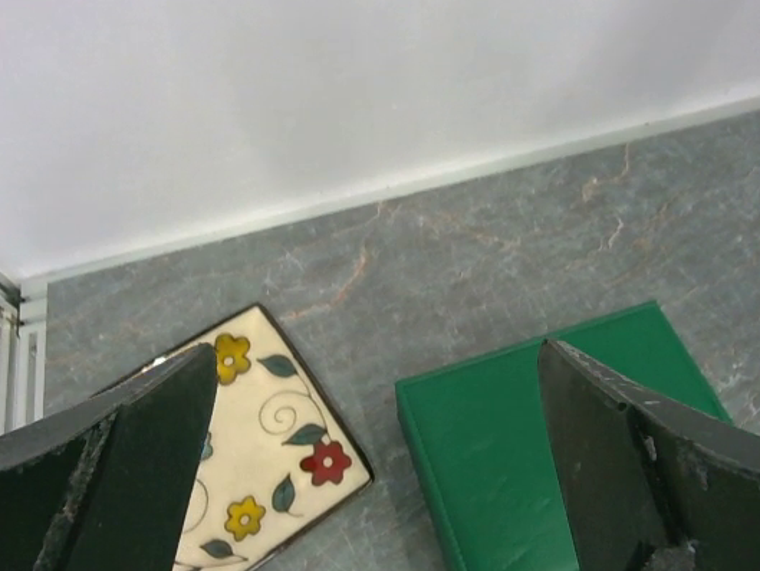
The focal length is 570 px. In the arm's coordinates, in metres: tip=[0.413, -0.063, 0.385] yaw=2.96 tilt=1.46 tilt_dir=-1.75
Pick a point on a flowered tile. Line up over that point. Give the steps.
Flowered tile: at (282, 462)
Spot straight below the gripper: (407, 555)
Offset right in the picture ≈ -0.107 m
Offset up in the picture ≈ 0.073 m
Picture right, in the arm's axes = (cos(yaw), sin(yaw)) = (cos(2.96), sin(2.96)) = (-0.984, 0.181)
Picture up, in the arm's axes = (-sin(yaw), cos(yaw)) = (-0.181, -0.984)
Move = offset right · picture right + offset up · picture up = -0.107 · (-0.984, 0.181) + 0.073 · (-0.181, -0.984) = (0.092, -0.091) m
Goal = tip + move = (0.413, -0.063) + (0.092, -0.091) = (0.505, -0.154) m
Length of the move = √(0.092² + (-0.091)²) = 0.129 m
Lined up before the move (within 0.02 m)? 0.129 ≥ 0.02, so no
